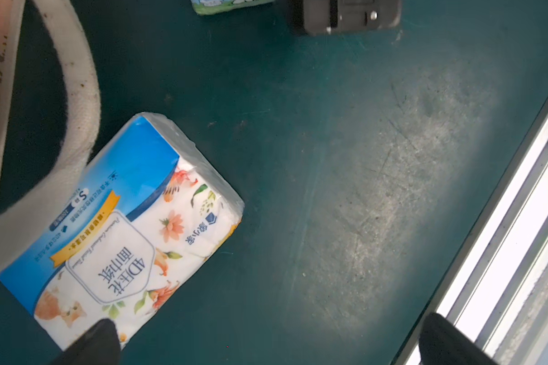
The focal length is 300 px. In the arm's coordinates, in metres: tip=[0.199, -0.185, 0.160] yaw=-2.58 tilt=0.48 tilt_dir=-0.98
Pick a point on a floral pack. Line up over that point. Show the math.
Floral pack: pixel (128, 232)
Going straight down, the gripper lands at: (271, 210)
Error right in the picture ≈ -0.077 m
Error up in the picture ≈ 0.005 m (as if seen from straight overhead; perspective puts the point's pixel below the landing spot)
Picture right, in the arm's axes = (cos(yaw), sin(yaw)) = (cos(-2.58), sin(-2.58)) = (-0.846, -0.533)
Picture up, in the arm's axes = (-sin(yaw), cos(yaw)) = (0.533, -0.846)
Move = error right × picture right + error up × picture up = -0.077 × (-0.846, -0.533) + 0.005 × (0.533, -0.846) = (0.068, 0.037) m
Target = tip + move = (0.199, -0.185) + (0.068, 0.037) = (0.267, -0.148) m
Distance to move = √(0.068² + 0.037²) = 0.077 m
Already lined up (within 0.02 m)? 0.077 ≥ 0.02, so no
